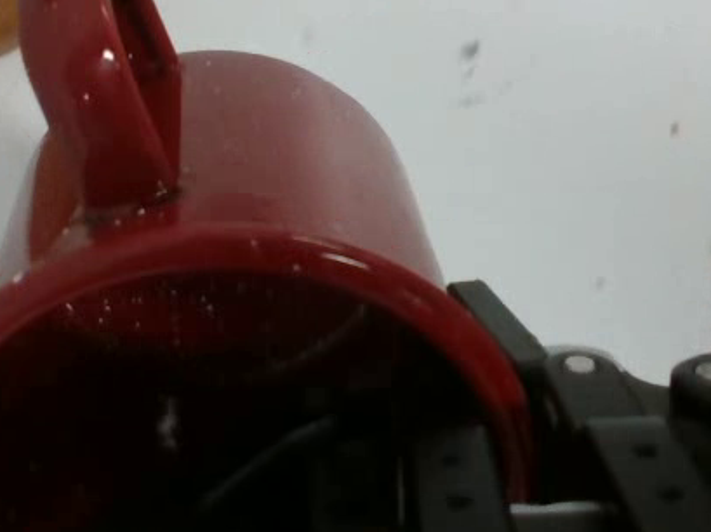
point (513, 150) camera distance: 39 cm.
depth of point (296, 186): 15 cm.
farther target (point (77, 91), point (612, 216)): Point (612, 216).
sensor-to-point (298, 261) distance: 13 cm.
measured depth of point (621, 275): 39 cm.
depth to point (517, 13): 40 cm.
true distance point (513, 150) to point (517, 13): 5 cm.
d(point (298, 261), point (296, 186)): 2 cm.
